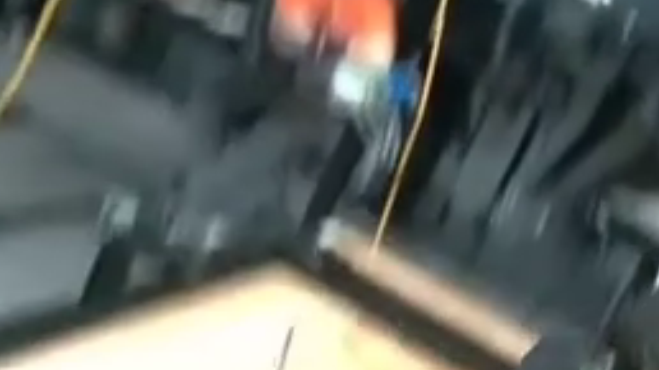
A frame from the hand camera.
Camera distance of point (x=318, y=136)?
Answer:
approx. 2.73 m
Camera distance of point (x=348, y=149)?
Answer:
approx. 2.38 m
Camera distance of point (x=11, y=37)?
Answer:
approx. 3.09 m
Camera distance of point (x=287, y=49)?
Answer:
approx. 2.27 m
Camera distance of point (x=146, y=90)?
Answer:
approx. 4.06 m
Camera distance of point (x=70, y=200)?
Answer:
approx. 2.94 m
Tell me how far into the scene point (x=300, y=333) sits, measured from the camera.
Answer:
approx. 0.74 m
Estimate, in the real 3D scene, the distance from point (x=146, y=90) to point (x=287, y=49).
Answer:
approx. 1.92 m
